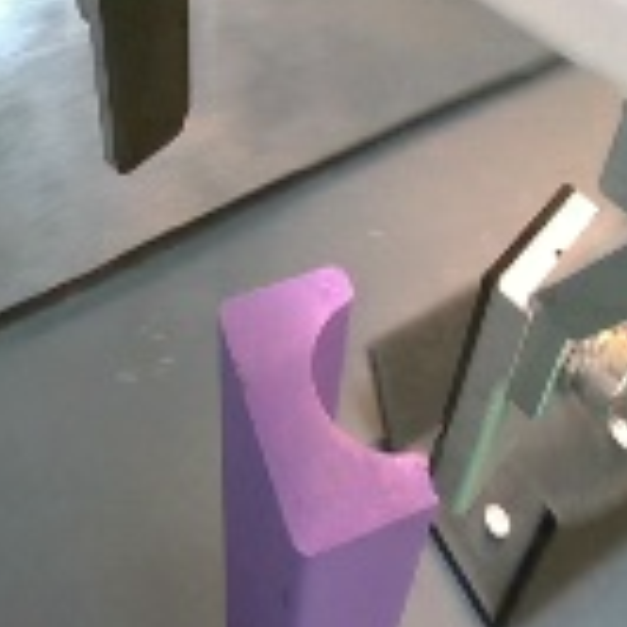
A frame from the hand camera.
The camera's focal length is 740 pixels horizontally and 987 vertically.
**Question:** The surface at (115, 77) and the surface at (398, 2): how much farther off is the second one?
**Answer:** 31.6 cm

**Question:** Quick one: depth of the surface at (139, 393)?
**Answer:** 35.8 cm

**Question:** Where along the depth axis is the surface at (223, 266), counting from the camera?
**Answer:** 40.7 cm

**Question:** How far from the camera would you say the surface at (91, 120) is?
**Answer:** 38.6 cm

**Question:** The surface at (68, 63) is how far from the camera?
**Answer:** 38.2 cm

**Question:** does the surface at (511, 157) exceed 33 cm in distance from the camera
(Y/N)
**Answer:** Y

